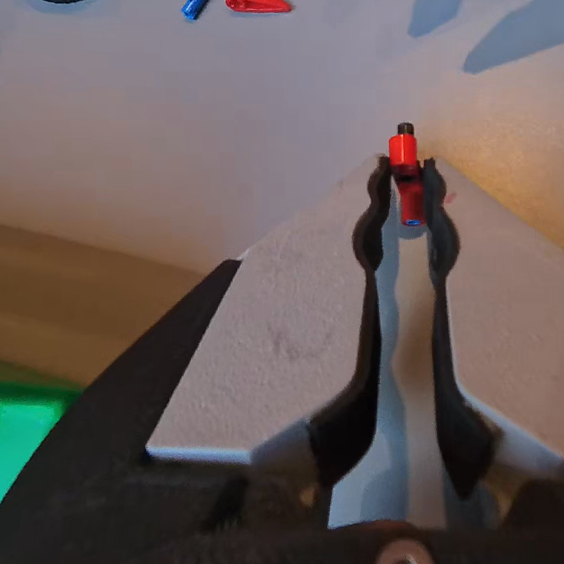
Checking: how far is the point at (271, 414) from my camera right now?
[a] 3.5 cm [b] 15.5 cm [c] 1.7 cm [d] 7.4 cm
[d]
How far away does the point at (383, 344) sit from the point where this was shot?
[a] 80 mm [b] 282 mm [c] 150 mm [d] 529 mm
[c]
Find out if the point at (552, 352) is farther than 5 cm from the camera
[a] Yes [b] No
[a]
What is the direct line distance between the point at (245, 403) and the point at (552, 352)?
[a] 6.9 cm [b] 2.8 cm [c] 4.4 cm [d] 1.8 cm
[c]
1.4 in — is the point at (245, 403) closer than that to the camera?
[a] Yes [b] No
[b]
